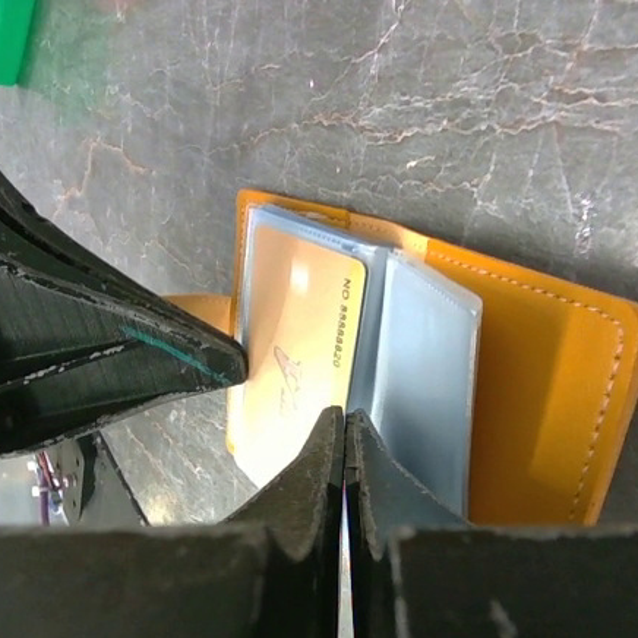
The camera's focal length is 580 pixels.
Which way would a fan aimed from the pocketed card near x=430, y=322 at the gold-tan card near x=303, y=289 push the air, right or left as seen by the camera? Left.
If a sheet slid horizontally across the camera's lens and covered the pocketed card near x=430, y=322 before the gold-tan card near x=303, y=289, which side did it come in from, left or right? Right.
